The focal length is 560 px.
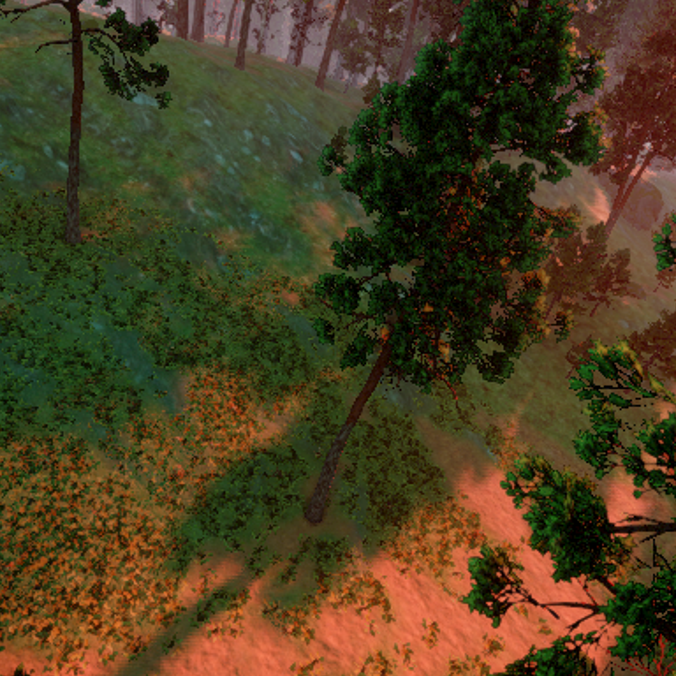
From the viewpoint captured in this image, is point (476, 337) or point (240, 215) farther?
point (240, 215)

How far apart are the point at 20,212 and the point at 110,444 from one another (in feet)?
50.9

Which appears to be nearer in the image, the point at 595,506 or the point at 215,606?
the point at 595,506

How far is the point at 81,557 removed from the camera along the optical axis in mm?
21601

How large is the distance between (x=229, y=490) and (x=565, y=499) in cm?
2168

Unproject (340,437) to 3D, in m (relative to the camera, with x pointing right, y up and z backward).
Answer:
(0.09, -4.45, -24.39)

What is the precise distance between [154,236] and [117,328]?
28.6ft

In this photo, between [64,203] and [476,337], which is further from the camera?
[64,203]

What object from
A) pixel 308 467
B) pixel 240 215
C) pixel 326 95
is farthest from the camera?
pixel 326 95

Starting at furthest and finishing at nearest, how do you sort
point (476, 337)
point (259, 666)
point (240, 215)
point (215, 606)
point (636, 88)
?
point (636, 88)
point (240, 215)
point (215, 606)
point (259, 666)
point (476, 337)

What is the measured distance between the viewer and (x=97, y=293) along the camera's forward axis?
30951 mm

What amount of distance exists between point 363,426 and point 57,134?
2773cm

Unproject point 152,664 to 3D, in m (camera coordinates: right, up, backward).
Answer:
(-7.00, -12.30, -19.83)

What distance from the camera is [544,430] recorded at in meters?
38.1

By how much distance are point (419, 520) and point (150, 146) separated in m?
31.7

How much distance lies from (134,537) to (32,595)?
14.2 feet

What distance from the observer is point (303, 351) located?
35084 mm

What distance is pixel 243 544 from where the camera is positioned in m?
25.0

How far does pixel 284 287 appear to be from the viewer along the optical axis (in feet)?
127

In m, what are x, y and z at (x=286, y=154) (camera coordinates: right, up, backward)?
(-4.37, 14.92, -48.34)

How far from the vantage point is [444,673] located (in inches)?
894

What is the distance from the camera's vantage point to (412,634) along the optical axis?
77.5 ft

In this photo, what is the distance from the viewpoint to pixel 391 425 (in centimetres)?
3356
